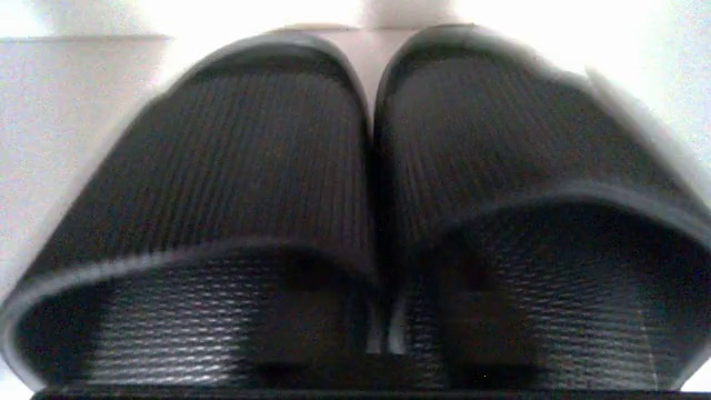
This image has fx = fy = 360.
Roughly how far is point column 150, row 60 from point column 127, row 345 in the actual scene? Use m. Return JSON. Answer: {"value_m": 0.163}
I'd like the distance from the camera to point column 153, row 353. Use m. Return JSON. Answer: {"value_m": 0.114}
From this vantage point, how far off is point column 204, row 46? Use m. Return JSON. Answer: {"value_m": 0.220}
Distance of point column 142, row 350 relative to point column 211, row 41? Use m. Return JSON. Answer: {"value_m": 0.181}
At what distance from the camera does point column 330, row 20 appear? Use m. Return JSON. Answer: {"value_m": 0.218}
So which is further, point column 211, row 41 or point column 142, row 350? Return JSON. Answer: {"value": "point column 211, row 41"}
